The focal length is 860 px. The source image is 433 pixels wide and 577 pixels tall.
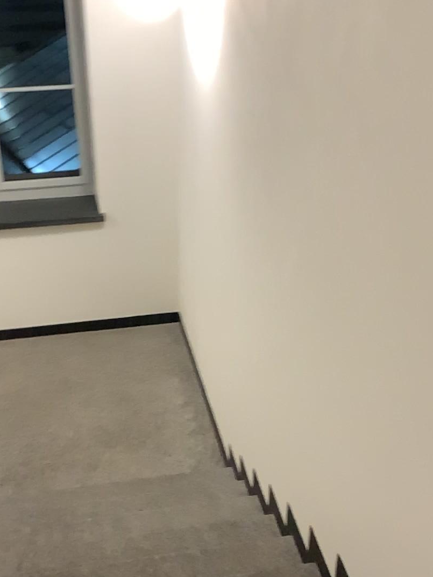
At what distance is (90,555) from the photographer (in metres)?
3.72

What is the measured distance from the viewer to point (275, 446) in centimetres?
385

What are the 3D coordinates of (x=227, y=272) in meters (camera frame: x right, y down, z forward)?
(0.06, -0.08, 4.47)

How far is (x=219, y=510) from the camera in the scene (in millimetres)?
4200

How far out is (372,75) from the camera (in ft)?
7.77

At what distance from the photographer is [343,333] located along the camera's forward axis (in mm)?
2817

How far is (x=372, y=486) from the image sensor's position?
2.69 metres

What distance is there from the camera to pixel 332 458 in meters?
3.06

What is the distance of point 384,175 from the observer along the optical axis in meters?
2.36

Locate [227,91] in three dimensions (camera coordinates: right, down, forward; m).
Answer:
(0.05, -0.94, 4.15)

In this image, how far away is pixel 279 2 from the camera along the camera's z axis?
3.12 metres

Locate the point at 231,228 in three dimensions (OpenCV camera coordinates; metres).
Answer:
(0.07, -0.30, 4.30)
